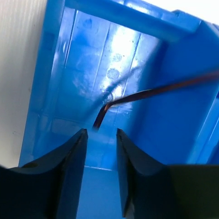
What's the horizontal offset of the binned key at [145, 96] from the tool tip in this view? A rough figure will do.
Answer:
6 cm right
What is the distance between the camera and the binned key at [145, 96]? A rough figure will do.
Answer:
About 25 cm
